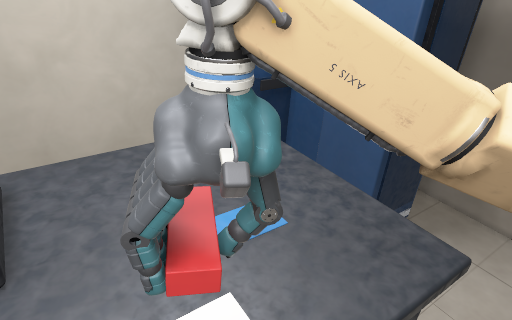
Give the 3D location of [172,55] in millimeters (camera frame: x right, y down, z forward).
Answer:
(-692, -866, 2749)

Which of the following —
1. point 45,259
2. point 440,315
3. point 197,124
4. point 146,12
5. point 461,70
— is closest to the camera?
point 197,124

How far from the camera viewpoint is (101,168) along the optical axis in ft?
3.453

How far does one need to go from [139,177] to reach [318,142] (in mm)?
2030

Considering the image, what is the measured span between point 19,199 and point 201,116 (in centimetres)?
87.2

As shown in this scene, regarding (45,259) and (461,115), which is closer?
(461,115)

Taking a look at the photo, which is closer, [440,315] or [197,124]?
[197,124]

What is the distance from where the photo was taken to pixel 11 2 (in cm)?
204.0

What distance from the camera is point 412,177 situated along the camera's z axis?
6.949ft

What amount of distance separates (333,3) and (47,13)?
2.548 metres

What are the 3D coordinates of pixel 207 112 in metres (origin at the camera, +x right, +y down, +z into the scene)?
(-0.039, -0.038, 0.266)

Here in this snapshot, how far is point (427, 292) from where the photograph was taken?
0.695 m

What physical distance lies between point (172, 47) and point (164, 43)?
2.90 inches

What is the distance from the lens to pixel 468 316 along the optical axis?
5.596 ft

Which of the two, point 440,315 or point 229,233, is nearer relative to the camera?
point 229,233

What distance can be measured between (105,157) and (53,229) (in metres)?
0.362

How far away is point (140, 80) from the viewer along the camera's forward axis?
2.688 meters

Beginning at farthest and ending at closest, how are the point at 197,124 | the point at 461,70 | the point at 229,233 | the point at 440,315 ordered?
the point at 461,70 → the point at 440,315 → the point at 229,233 → the point at 197,124

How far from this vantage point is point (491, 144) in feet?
0.739

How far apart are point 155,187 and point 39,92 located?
2.549m

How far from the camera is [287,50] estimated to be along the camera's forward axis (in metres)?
0.240

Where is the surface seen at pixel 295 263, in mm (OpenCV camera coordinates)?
(89, 232, 745)

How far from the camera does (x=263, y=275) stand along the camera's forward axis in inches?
27.94
